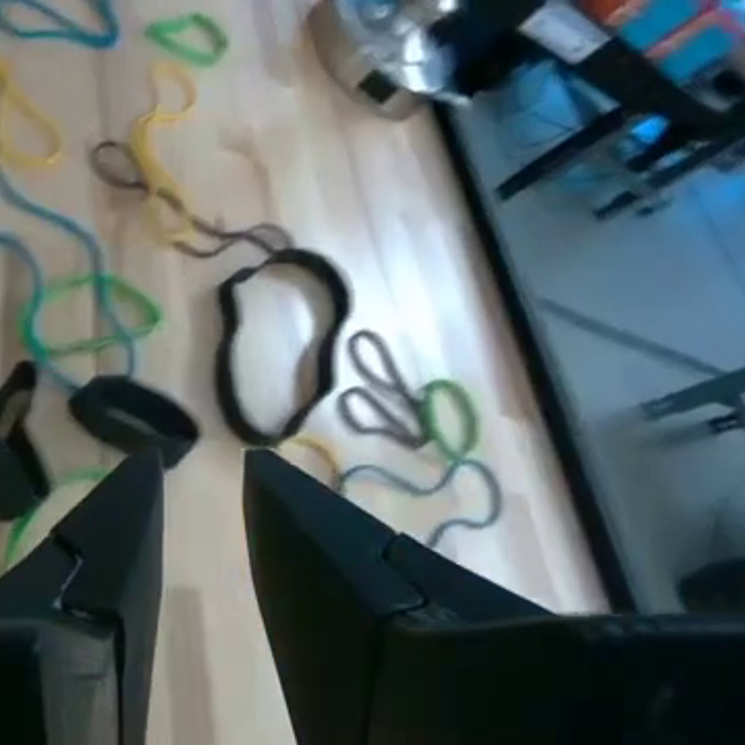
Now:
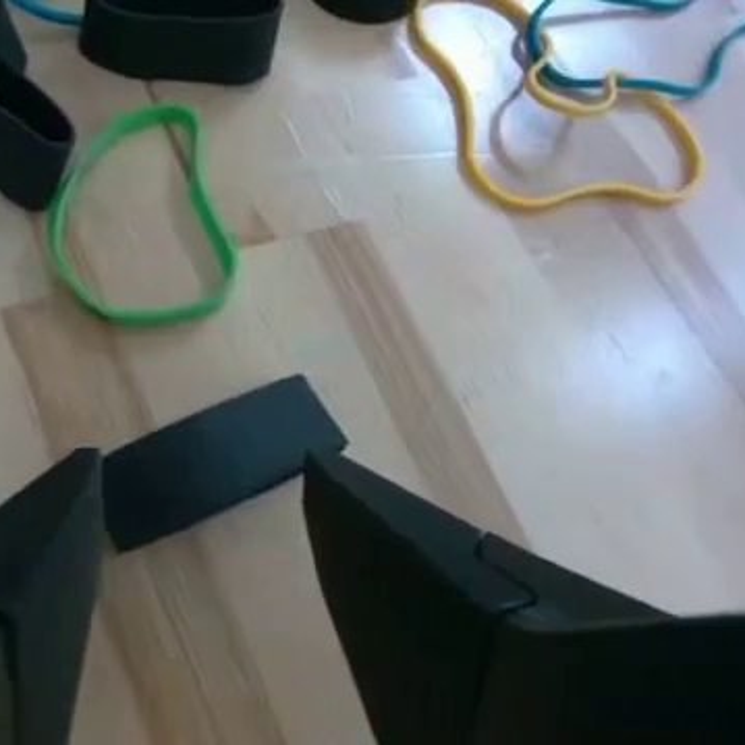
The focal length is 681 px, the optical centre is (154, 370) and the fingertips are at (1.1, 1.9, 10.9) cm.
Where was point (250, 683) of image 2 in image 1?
out of view
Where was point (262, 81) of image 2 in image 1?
[172, 465]
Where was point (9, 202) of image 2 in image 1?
out of view
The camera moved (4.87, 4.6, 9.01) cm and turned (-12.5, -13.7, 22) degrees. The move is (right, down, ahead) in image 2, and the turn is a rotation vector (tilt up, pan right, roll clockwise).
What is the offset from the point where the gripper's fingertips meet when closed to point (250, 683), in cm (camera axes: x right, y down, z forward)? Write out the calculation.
Same point in image 1: out of view, so can't triangulate
Estimated depth: about 13.8 cm
Right of the camera = (x - centre x) * depth / focal length = (250 - 154) * 13.8 / 681 = 1.9 cm
Down from the camera = (y - centre y) * depth / focal length = (683 - 370) * 13.8 / 681 = 6.3 cm
From the fingertips = (right, down, depth) - fingertips = (1.9, 6.3, 13.8) - (1.1, 1.9, 10.9) = (0.8, 4.4, 2.9) cm
Between the fingers? no
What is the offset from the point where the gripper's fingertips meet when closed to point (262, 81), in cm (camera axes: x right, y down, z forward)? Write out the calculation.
Same point in image 1: (172, 465)
Lens distortion: small
Without the rotation = (172, 465) rotated by (12.5, 13.7, -22) degrees = (342, 273)
Shift in y = 273 - 81 = 192 px
Pixels from centre = 273 - 370 = -97 px
Depth = (focal length * move down - pixels from centre * move ahead) / shift = (681 * 4.6 - (-97) * 9.01) / 192 = (3132.6 - (-873.97)) / 192 = 4006.57 / 192 = 20.9 cm
Right of the camera = (x - centre x) * depth / focal length = (262 - 154) * 20.9 / 681 = 3.3 cm
Down from the camera = (y - centre y) * depth / focal length = (81 - 370) * 20.9 / 681 = -8.9 cm
From the fingertips = (right, down, depth) - fingertips = (3.3, -8.9, 20.9) - (1.1, 1.9, 10.9) = (2.2, -10.8, 10.0) cm
Between the fingers? no
